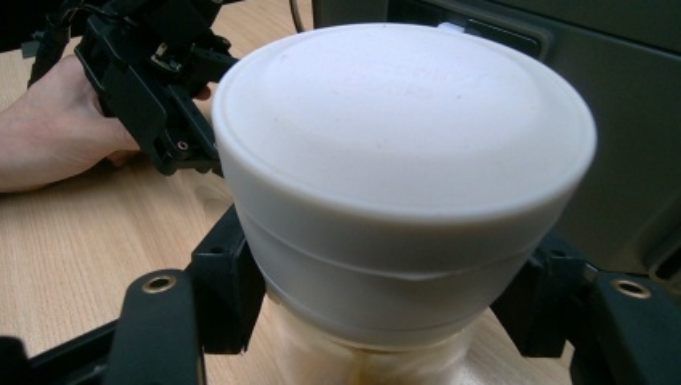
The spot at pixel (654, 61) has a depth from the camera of 0.093 m.
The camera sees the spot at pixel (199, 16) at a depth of 0.141 m.
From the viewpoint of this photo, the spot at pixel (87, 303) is 0.118 m away.
